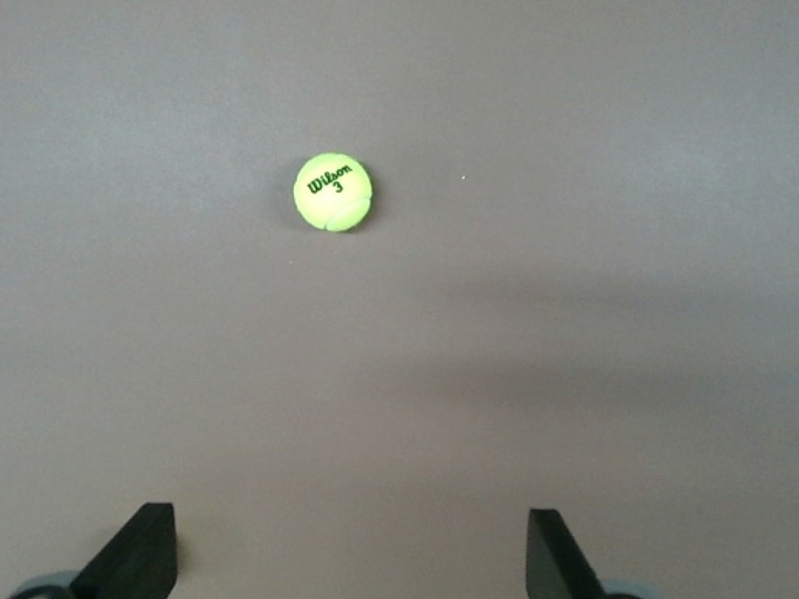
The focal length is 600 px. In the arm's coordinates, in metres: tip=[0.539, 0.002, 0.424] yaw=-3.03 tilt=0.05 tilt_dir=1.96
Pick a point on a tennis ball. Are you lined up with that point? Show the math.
Tennis ball: pixel (334, 194)
Spot straight below the gripper: (373, 319)
Error right in the picture ≈ -0.030 m
Error up in the picture ≈ 0.118 m
Picture right, in the arm's axes = (cos(yaw), sin(yaw)) = (cos(-3.03), sin(-3.03)) = (-0.994, -0.111)
Picture up, in the arm's axes = (-sin(yaw), cos(yaw)) = (0.111, -0.994)
Move = error right × picture right + error up × picture up = -0.030 × (-0.994, -0.111) + 0.118 × (0.111, -0.994) = (0.043, -0.114) m
Target = tip + move = (0.539, 0.002) + (0.043, -0.114) = (0.582, -0.112) m
Length of the move = √(0.043² + (-0.114)²) = 0.122 m
Lined up (within 0.02 m)? 0.122 ≥ 0.02, so no
